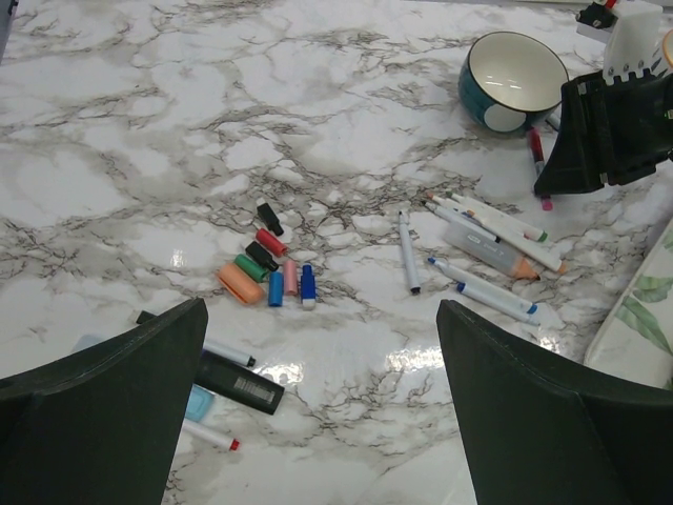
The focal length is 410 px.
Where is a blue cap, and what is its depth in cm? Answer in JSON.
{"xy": [277, 278], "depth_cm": 37.3}
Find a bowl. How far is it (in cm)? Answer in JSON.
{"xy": [512, 78], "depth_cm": 47.3}
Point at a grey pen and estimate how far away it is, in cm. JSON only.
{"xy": [407, 251], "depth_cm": 39.9}
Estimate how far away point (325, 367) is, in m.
0.36
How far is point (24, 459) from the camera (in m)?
0.07
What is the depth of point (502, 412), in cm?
9.3
